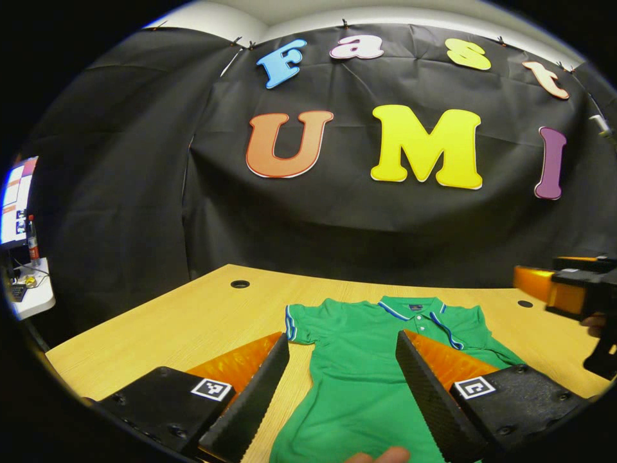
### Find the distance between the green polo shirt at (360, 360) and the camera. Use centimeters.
24.9 centimeters

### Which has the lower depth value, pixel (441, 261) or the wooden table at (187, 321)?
the wooden table at (187, 321)

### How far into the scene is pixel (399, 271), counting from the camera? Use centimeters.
59.0 centimeters

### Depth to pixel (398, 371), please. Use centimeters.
21.3 centimeters

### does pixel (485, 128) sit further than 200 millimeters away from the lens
yes

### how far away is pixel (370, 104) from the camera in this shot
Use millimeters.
544 millimeters

